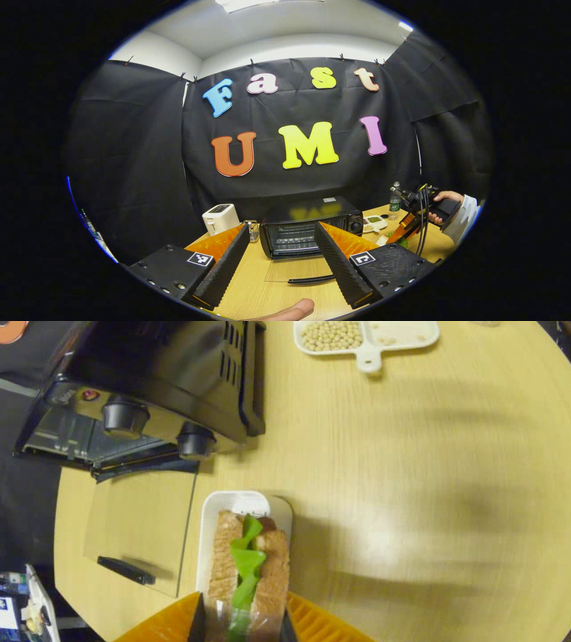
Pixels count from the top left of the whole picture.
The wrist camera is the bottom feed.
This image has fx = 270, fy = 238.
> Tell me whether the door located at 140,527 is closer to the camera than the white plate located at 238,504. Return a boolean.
False
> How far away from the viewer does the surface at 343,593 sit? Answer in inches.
8.0
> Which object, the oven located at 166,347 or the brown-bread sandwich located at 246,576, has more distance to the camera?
oven
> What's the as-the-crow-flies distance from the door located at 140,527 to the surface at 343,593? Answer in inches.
12.4
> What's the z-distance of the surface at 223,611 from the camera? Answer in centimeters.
11.2
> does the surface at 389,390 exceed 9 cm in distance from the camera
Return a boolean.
True
